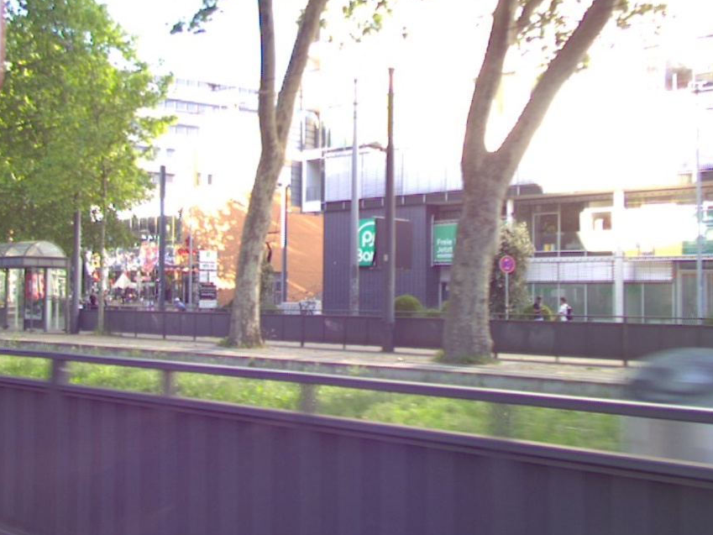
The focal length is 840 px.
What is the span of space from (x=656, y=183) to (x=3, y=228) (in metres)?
41.8

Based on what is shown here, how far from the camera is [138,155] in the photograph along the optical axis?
25.9 meters

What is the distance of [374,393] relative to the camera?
13046 millimetres

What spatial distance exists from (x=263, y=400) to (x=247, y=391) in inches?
20.3

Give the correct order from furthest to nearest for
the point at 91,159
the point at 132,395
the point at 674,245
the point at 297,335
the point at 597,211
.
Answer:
the point at 597,211
the point at 674,245
the point at 91,159
the point at 297,335
the point at 132,395

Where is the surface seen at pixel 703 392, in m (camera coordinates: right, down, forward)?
(4.58, 1.61, 11.52)

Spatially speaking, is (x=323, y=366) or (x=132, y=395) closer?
(x=132, y=395)

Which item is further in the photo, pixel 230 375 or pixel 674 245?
pixel 674 245

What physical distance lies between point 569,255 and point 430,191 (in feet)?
26.2

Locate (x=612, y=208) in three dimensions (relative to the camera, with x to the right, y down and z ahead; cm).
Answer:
(1335, -301, 4517)

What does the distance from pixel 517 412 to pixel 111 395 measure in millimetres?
5733

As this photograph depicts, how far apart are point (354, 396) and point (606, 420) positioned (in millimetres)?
3584

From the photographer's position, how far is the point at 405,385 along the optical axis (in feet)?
45.2

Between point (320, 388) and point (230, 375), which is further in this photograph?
point (230, 375)

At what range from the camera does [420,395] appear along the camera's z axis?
12920 millimetres

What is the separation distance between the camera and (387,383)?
45.9ft

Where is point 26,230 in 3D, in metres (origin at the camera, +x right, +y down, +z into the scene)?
(-22.35, -2.39, 55.03)

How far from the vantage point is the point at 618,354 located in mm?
17158

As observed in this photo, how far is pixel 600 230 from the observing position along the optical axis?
1694 inches

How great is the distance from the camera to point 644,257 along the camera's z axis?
39782mm

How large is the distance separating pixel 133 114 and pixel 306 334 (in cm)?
911

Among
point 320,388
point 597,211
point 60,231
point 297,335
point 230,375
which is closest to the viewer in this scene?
point 320,388

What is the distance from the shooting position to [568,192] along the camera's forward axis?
1621 inches
